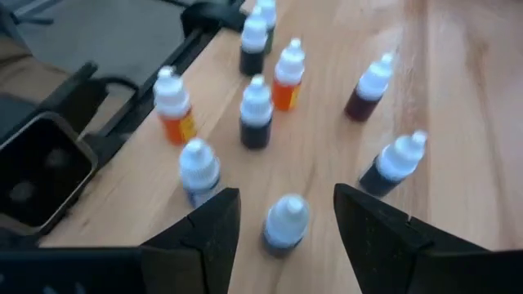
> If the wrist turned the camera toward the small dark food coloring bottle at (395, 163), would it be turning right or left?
right
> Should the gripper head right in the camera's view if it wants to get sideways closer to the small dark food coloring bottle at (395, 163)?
yes
